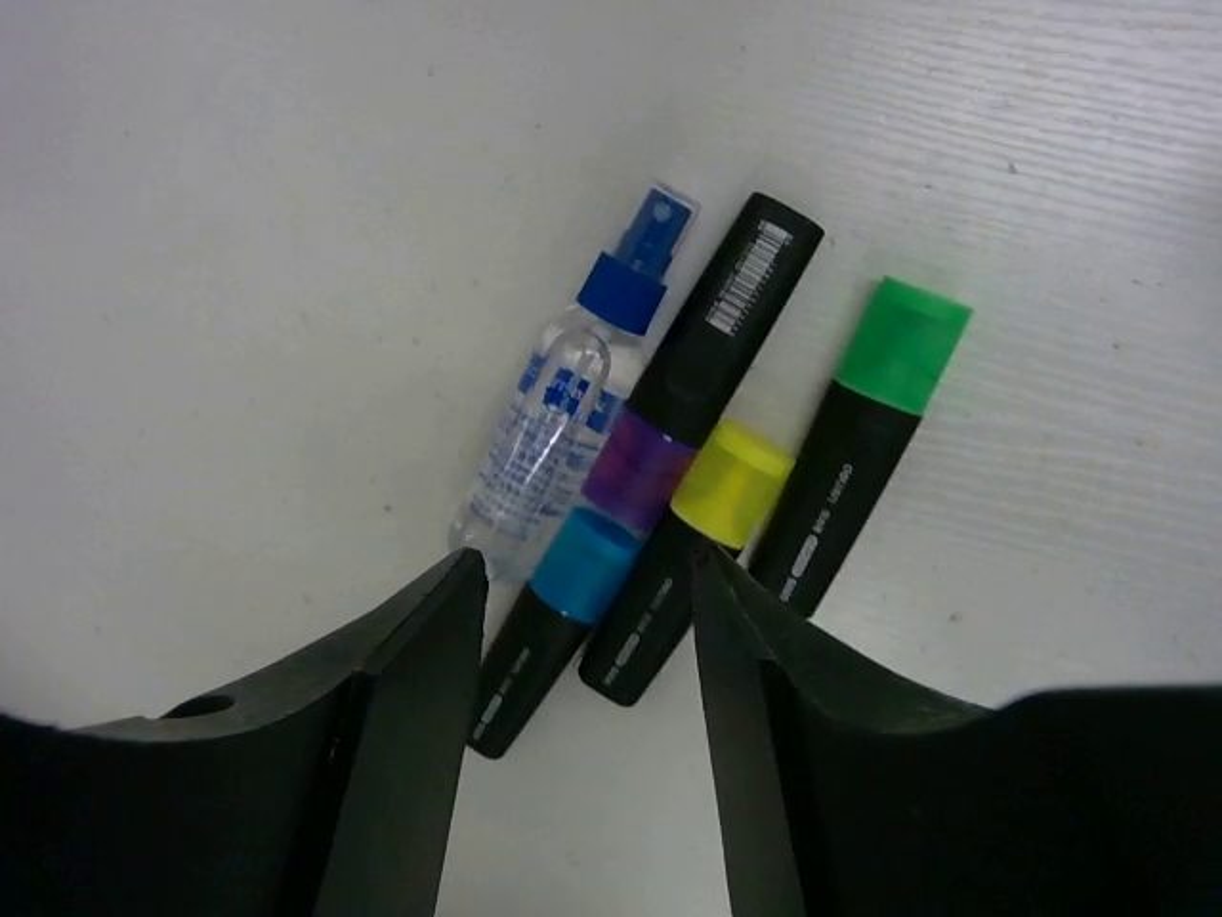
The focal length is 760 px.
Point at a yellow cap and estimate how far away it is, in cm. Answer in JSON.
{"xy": [732, 486], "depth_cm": 22.8}
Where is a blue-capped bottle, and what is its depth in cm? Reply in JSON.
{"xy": [587, 362], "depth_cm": 23.2}
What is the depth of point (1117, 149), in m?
0.19
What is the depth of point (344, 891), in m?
0.07
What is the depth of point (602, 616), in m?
0.26
